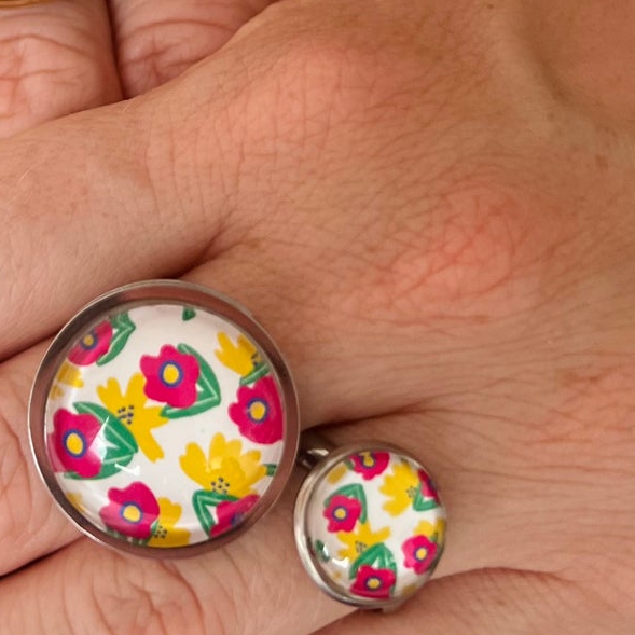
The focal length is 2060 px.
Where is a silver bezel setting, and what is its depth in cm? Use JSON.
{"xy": [159, 299], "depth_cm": 18.5}
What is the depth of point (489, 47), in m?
0.196
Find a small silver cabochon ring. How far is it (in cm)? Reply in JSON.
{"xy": [369, 524], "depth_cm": 18.3}
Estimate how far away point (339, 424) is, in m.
0.192
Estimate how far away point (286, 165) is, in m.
0.190
